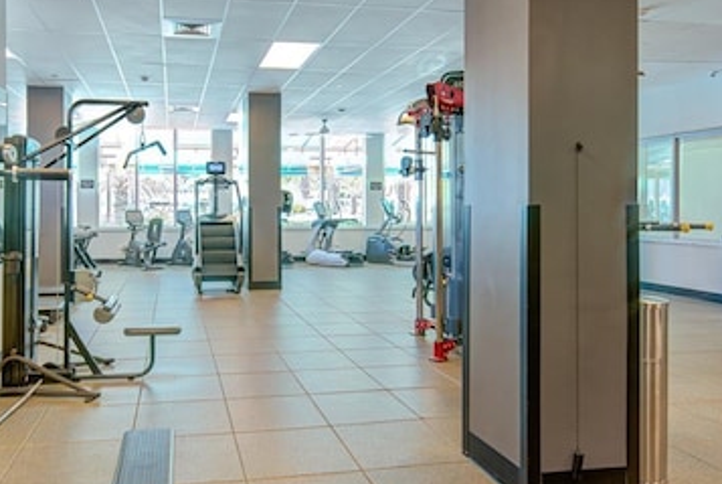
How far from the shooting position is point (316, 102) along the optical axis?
11.5 m

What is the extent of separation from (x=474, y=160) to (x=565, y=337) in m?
0.98

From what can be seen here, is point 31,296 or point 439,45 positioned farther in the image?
point 439,45

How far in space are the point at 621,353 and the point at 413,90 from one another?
26.0 ft

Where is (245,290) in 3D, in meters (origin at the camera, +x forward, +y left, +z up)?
(10.60, 1.80, -0.75)

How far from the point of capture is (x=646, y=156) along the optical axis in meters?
11.1

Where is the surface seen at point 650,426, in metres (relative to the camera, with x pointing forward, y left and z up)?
(3.15, -1.29, -0.82)

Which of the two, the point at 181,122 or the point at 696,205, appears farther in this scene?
the point at 181,122

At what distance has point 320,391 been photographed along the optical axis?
15.7 feet

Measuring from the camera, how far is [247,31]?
702 cm

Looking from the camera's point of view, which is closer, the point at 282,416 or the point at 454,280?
the point at 282,416

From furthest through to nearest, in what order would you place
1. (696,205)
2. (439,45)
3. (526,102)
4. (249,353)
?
(696,205), (439,45), (249,353), (526,102)

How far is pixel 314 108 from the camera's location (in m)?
12.2

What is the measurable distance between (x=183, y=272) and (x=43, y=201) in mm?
3824

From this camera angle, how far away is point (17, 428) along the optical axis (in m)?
3.93

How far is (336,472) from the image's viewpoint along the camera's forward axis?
3.34 metres

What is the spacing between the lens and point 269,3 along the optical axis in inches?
239

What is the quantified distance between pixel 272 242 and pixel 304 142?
691cm

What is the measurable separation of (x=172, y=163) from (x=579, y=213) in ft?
47.2

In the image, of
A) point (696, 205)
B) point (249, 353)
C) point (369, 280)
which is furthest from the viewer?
point (369, 280)

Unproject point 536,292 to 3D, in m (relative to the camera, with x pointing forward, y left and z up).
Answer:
(2.95, -0.74, -0.21)

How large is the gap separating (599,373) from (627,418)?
247 mm

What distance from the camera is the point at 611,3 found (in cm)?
302
